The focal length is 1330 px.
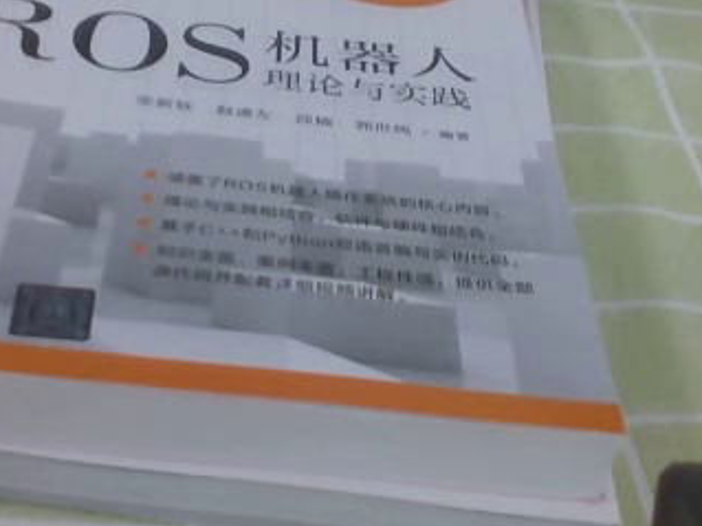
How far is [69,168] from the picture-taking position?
11.40 inches

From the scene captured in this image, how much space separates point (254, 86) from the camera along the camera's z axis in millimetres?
323

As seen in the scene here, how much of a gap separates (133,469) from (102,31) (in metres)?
0.130

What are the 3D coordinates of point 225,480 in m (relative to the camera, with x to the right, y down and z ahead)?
(-0.024, 0.041, 0.252)

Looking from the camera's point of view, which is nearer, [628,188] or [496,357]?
[496,357]

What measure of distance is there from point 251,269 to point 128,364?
36 millimetres

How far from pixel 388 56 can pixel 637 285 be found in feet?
0.274

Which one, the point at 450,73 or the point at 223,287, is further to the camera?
the point at 450,73

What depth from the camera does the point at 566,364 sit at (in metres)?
0.257

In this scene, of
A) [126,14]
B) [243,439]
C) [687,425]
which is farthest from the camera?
[126,14]

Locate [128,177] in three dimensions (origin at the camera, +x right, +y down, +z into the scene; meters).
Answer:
(-0.048, -0.019, 0.289)

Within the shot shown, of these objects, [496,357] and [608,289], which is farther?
[608,289]

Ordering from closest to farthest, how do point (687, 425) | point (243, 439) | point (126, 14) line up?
1. point (243, 439)
2. point (687, 425)
3. point (126, 14)

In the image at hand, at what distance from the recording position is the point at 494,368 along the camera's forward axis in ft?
0.833

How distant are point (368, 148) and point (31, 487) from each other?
10.8 cm

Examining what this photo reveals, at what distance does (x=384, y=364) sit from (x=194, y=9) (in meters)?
0.136

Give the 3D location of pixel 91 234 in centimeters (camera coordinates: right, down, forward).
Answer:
(-5.4, -0.6, 27.4)

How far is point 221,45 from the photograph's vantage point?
1.100ft

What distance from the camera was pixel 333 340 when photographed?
0.838 ft

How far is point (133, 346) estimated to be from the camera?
0.250 meters

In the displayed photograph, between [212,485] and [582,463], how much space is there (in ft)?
0.226

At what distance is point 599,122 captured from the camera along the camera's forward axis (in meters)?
0.385

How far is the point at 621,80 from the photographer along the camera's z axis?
0.403 m
